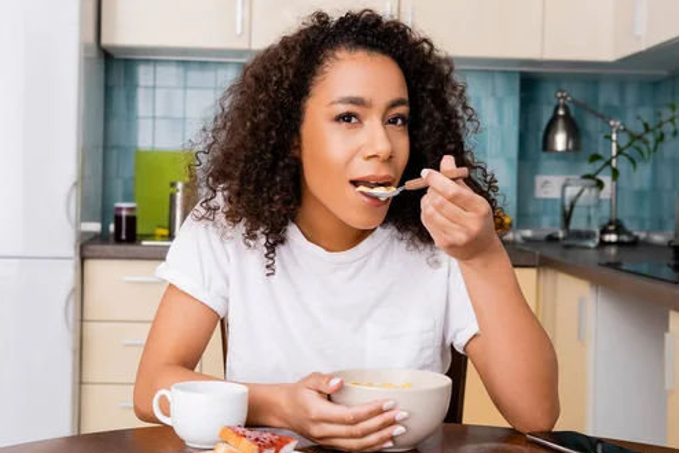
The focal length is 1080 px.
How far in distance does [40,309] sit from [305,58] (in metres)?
1.77

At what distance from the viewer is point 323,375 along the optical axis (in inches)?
47.6

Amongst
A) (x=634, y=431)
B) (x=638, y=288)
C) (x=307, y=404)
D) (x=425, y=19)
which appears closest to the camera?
(x=307, y=404)

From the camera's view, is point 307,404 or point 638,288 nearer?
point 307,404

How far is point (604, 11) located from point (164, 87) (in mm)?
1516

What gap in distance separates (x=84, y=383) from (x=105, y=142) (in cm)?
93

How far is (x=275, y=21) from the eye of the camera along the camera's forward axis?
3.46 metres

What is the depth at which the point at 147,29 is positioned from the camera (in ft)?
11.3

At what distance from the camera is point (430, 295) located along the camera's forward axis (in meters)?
1.64

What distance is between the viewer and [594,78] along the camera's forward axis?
155 inches

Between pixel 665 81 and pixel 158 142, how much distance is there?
183 cm

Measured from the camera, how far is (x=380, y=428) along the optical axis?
1116 mm

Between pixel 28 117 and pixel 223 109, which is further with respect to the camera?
pixel 28 117

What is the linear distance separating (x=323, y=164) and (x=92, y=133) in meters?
2.04

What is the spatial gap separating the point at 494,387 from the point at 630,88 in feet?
9.04

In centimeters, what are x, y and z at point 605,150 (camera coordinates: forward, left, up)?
(395, -97, 28)

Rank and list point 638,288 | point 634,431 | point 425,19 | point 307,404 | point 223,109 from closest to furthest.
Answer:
point 307,404, point 223,109, point 638,288, point 634,431, point 425,19

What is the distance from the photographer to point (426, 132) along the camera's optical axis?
1726 mm

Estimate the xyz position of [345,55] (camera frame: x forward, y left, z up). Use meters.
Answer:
(1.65, -0.01, 0.26)

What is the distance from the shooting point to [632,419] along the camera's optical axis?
290cm

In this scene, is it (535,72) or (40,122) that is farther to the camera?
(535,72)

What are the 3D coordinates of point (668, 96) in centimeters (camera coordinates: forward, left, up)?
(390, -119, 47)

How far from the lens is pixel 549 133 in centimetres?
376
